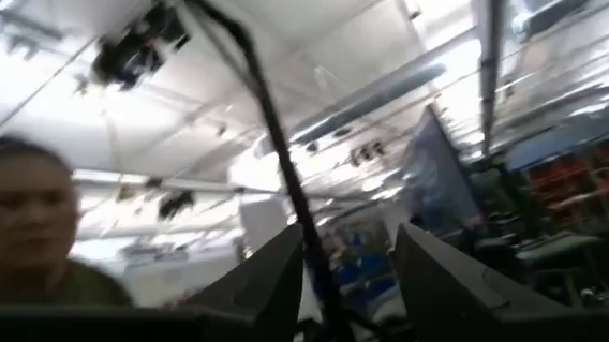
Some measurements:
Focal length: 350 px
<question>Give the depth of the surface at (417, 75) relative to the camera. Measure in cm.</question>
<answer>Approx. 281.4 centimetres</answer>
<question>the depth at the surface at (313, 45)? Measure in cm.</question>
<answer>Approx. 234.4 centimetres</answer>
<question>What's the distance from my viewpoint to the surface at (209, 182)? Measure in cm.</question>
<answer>Approx. 383.0 centimetres</answer>
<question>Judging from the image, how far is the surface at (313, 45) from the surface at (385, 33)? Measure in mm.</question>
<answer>Approx. 525 millimetres</answer>
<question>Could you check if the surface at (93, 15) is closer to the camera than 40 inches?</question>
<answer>No</answer>
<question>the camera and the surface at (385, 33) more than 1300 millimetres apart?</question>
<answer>Yes</answer>
